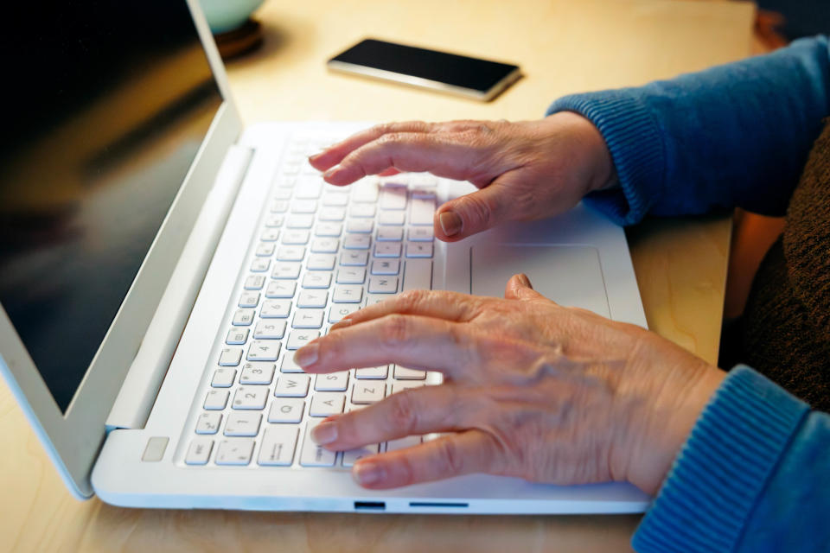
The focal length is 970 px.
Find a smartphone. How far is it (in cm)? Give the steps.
Pixel: (427, 68)
Edge pixels: (332, 58), (515, 80)
Size in pixels = sqrt((515 - 332)**2 + (80 - 58)**2) = 184 px
Actual size ~ 13.0 cm
Distance from the camera = focal length * actual size / size in pixels = 970 * 13.0 / 184 = 68.5 cm
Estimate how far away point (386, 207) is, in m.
0.539
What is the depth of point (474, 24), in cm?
74.3
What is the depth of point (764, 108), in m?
0.551
